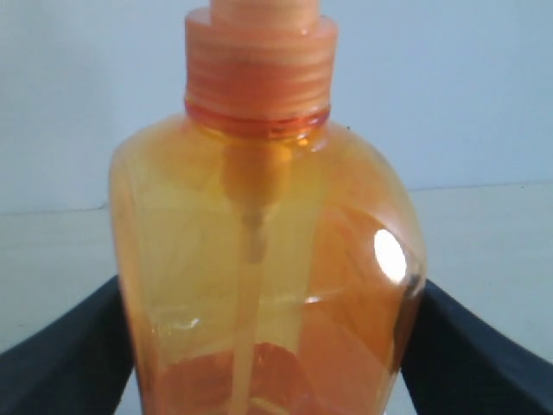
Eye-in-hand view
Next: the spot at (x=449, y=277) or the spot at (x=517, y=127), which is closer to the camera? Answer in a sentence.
Pretty sure it's the spot at (x=449, y=277).

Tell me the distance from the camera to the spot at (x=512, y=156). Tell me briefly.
About 0.480 meters.

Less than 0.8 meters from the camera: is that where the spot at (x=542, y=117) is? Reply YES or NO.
YES

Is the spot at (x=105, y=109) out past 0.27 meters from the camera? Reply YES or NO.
YES

